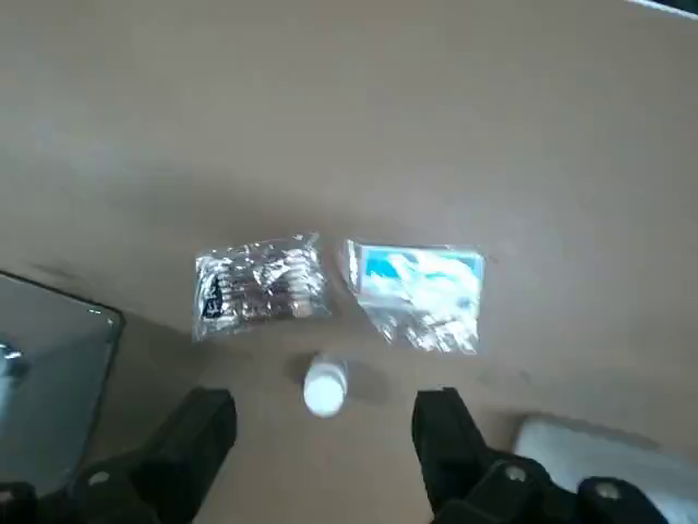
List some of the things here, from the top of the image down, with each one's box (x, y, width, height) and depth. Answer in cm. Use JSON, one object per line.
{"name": "clear plastic bag", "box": [193, 234, 137, 107], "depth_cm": 36.2}
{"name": "blue white plastic packet", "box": [339, 240, 145, 114], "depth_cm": 36.2}
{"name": "white plastic object", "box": [303, 356, 45, 62], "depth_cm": 31.0}

